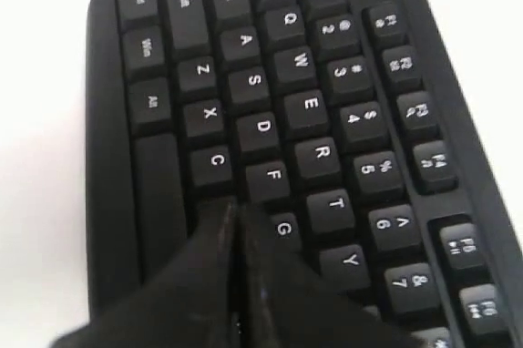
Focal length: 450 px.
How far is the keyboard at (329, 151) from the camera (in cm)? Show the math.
Real size: about 14.4 cm
Edges: (87, 151), (483, 151)
Size in pixels = 483 - 87 = 396 px
Depth = focal length * real size / size in pixels = 450 * 14.4 / 396 = 16.4 cm
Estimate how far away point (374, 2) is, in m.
0.18
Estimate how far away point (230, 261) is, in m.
0.09
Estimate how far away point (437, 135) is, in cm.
15.9
